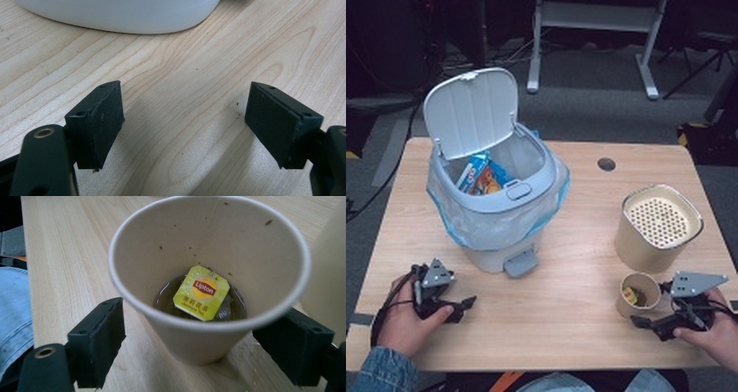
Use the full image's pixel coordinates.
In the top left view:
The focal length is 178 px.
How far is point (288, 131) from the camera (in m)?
0.062
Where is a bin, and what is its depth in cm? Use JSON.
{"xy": [118, 13], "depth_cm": 11.5}
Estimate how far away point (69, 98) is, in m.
0.109
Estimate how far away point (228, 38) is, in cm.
13.1
